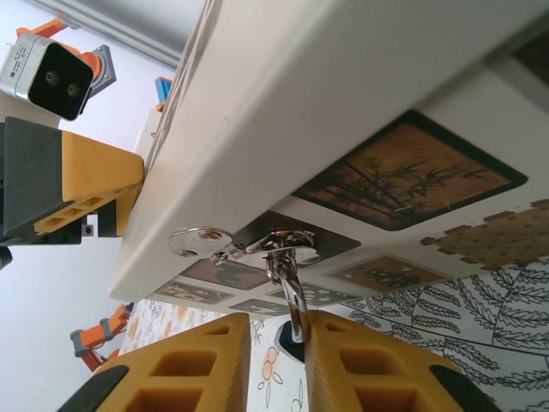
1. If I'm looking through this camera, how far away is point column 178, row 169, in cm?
About 7.3 cm from the camera.
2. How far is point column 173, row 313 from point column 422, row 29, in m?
About 0.384 m, straight-line.
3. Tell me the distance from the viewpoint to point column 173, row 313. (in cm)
Estimated at 37.1 cm.
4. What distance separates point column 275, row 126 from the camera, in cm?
That's 4.9 cm.
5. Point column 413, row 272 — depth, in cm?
9.7 cm, roughly.
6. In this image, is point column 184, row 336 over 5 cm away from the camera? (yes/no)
Yes.
